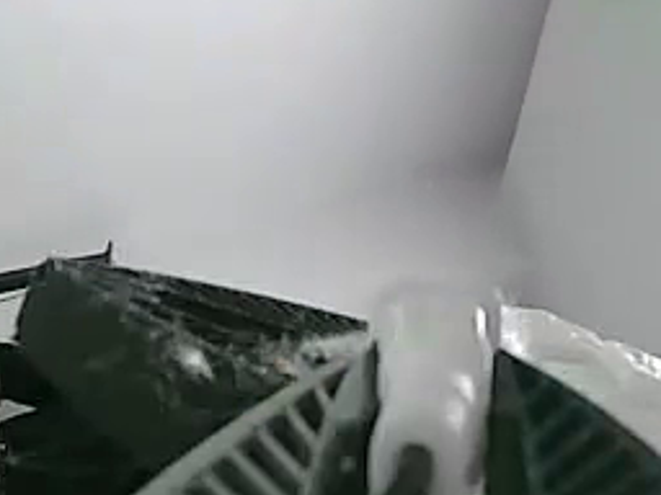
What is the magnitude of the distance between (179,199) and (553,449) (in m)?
3.03

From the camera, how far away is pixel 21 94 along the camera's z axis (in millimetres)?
2683

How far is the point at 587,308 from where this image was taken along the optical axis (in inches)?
126.13

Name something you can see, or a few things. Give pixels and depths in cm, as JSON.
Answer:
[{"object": "white two-prong plug", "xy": [435, 393], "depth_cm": 12.0}]

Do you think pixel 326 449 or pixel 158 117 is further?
pixel 158 117

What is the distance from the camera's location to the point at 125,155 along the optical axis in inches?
115.24

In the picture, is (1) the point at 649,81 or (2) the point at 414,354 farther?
(1) the point at 649,81

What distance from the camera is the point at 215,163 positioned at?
3.06 m

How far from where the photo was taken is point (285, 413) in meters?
0.11

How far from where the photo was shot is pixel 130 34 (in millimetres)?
2658

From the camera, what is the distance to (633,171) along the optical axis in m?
2.82

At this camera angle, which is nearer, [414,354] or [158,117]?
[414,354]

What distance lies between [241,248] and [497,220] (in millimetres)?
783

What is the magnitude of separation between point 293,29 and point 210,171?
472mm

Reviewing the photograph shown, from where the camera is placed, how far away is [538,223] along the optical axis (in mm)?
3346

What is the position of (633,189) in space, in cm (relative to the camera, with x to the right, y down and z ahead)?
(75.3, -14.1, 284.0)

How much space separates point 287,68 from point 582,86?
758mm

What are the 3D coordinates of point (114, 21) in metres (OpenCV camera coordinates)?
(-0.472, -0.499, 2.620)
